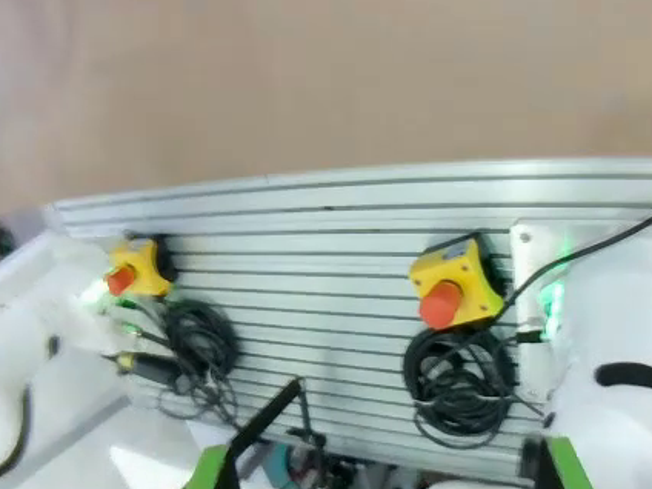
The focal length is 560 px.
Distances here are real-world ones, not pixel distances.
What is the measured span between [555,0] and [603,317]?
10.01 inches

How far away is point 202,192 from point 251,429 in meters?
0.31

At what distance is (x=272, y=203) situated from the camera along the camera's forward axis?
681 mm

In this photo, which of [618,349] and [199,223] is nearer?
[618,349]

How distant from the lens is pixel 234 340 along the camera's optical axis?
0.85 meters

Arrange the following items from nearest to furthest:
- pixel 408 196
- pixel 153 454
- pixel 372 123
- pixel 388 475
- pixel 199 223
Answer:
pixel 372 123 < pixel 408 196 < pixel 199 223 < pixel 388 475 < pixel 153 454

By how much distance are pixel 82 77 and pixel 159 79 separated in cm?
11.6

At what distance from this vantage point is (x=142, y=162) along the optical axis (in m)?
0.56

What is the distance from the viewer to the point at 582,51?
32.4cm

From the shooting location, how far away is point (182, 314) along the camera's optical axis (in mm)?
851

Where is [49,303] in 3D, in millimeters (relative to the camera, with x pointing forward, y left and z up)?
(794, 431, -83)

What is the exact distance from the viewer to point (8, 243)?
8.840 feet

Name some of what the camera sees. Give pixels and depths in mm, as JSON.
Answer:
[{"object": "ribbed aluminium panel", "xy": [348, 268], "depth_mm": 676}]

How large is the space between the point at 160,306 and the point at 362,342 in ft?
1.14

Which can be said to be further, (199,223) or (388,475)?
(388,475)

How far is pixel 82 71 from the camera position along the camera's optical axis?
1.770 ft

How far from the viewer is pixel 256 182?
680 mm

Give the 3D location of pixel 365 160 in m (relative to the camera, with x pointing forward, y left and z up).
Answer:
(0.443, -0.031, 0.067)
